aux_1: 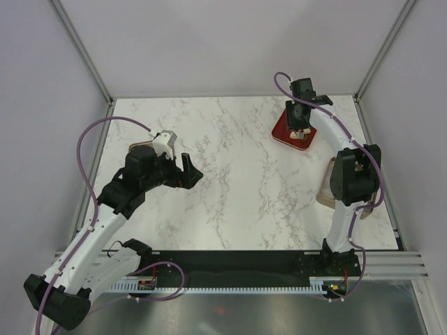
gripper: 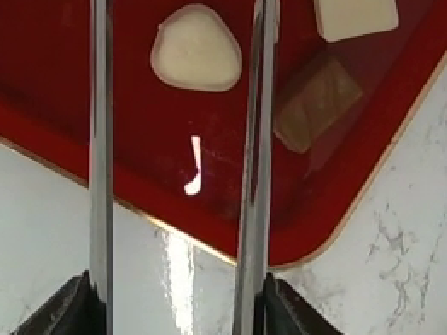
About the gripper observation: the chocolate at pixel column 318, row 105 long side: 34 mm
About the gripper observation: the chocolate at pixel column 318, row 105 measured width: 21 mm
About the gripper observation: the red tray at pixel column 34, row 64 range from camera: 243 mm
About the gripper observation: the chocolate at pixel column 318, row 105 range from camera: 242 mm
